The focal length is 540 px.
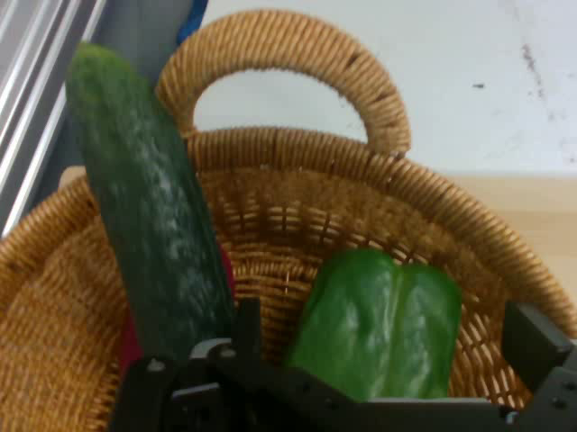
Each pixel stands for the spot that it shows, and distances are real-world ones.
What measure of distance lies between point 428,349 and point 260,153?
111mm

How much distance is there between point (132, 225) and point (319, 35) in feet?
0.319

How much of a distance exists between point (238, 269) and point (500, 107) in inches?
7.26

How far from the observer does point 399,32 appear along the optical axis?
360 millimetres

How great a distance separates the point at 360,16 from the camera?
1.211 feet

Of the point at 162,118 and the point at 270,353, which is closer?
the point at 162,118

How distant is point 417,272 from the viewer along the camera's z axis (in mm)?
225

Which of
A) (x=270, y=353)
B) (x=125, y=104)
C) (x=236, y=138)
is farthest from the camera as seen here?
(x=270, y=353)

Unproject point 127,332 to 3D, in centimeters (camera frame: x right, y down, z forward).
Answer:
(-7.6, 5.5, 25.7)

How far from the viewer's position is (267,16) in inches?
7.74

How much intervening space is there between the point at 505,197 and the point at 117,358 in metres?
0.223

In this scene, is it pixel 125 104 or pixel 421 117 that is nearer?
pixel 125 104

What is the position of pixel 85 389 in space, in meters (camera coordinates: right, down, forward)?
(-0.101, 0.086, 0.273)

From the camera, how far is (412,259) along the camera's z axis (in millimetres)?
251

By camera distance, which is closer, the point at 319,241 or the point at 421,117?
the point at 319,241

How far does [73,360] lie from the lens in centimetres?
27.1

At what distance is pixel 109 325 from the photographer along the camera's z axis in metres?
0.277

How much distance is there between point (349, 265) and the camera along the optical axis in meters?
0.228

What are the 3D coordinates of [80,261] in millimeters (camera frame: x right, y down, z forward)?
(-101, 22, 265)

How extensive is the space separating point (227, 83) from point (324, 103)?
6.6cm

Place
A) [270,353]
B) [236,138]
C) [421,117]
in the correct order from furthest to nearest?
1. [421,117]
2. [270,353]
3. [236,138]

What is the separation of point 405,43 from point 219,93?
0.125 meters

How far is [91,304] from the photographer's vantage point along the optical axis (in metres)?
0.272
